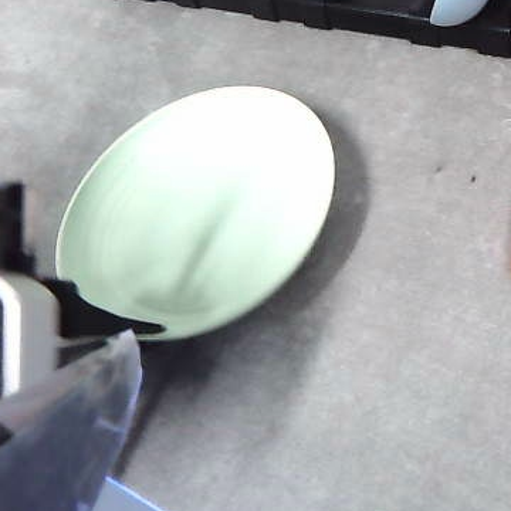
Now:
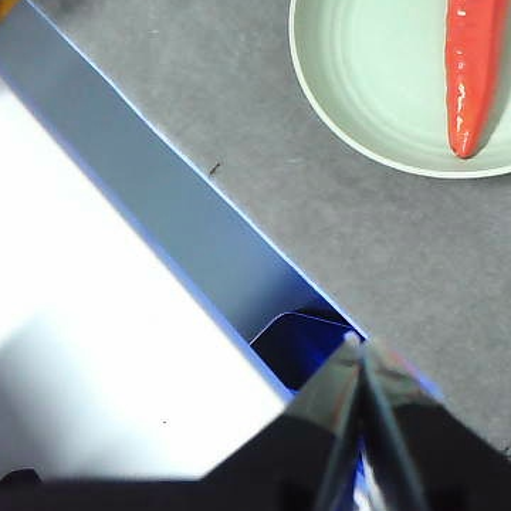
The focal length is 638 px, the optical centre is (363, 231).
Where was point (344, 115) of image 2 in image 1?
hidden
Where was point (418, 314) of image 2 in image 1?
[205, 475]
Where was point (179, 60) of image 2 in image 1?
out of view
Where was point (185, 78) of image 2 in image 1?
out of view
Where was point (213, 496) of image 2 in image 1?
on the gripper
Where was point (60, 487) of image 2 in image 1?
on the gripper
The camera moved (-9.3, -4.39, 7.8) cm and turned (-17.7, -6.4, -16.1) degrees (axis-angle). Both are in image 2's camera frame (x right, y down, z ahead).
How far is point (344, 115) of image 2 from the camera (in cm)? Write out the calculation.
Match in image 1: hidden, so can't triangulate
Estimated depth ≈ 33.7 cm
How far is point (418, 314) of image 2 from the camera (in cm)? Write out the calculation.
Match in image 1: (205, 475)
Lens distortion: small
With the camera's turn undone = (205, 475) rotated by (17.7, 6.4, 16.1) degrees = (255, 227)
Parallax in x = 255 − 418 = -163 px
Pixels from centre = 255 − 363 = -108 px
Depth = (focal length × move right − pixels from centre × move ahead) / parallax = (638 × (-9.3) − (-108) × 7.8) / (-163) = (-5933.4 − (-842.4)) / (-163) = -5091 / (-163) = 31.2 cm
